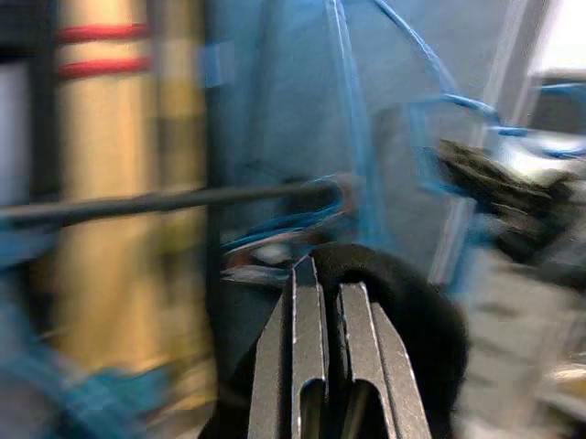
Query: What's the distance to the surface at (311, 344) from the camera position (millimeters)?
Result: 70 mm
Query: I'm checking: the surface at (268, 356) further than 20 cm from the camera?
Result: no
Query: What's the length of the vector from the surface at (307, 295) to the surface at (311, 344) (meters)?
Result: 0.014 m
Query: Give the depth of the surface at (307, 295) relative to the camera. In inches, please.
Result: 3.2 in
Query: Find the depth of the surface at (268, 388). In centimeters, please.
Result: 6.4 cm
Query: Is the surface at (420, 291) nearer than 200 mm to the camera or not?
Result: yes
